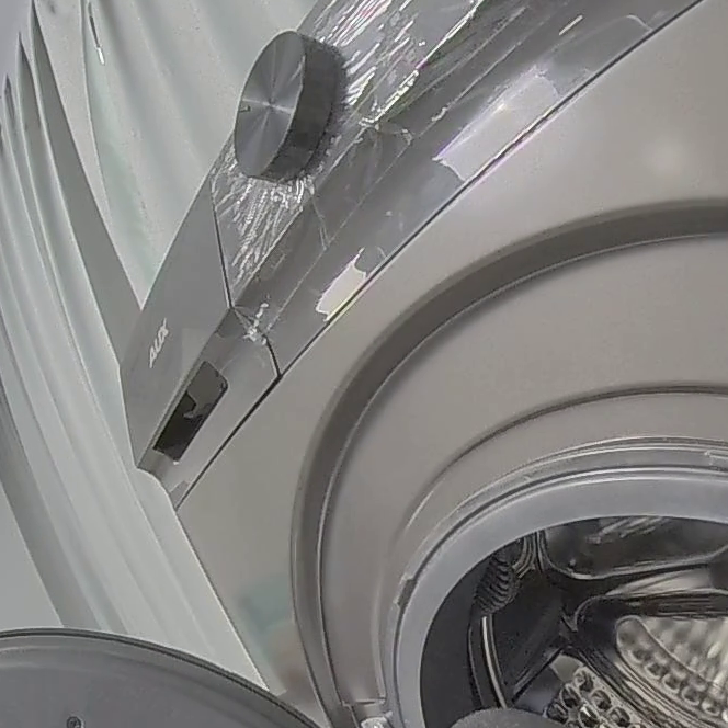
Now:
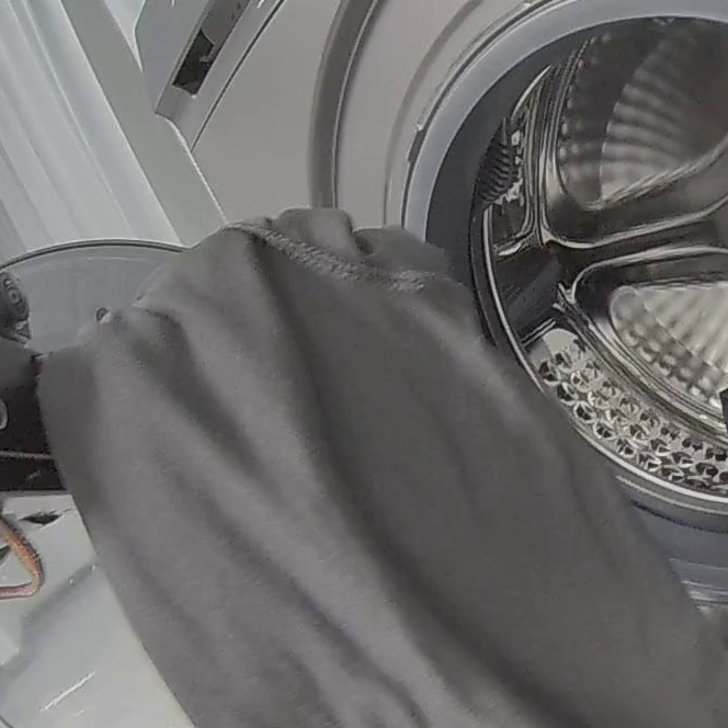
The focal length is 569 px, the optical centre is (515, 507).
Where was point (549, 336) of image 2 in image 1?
[555, 663]
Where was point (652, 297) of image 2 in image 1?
[658, 626]
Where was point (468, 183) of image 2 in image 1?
[465, 603]
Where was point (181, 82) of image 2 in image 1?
[163, 446]
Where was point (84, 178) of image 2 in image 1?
[96, 437]
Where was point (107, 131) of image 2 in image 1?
[119, 399]
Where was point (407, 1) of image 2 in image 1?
[386, 439]
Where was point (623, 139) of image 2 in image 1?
hidden
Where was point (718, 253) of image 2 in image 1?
out of view
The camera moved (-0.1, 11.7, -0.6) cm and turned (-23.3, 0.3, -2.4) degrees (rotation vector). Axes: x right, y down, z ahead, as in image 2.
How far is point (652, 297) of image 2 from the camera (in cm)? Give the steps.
Same point in image 1: (658, 626)
Lens distortion: too large to triangulate
Depth ≈ 56.0 cm
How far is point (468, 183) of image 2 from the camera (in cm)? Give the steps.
Same point in image 1: (465, 603)
Lens distortion: too large to triangulate
Depth ≈ 29.0 cm
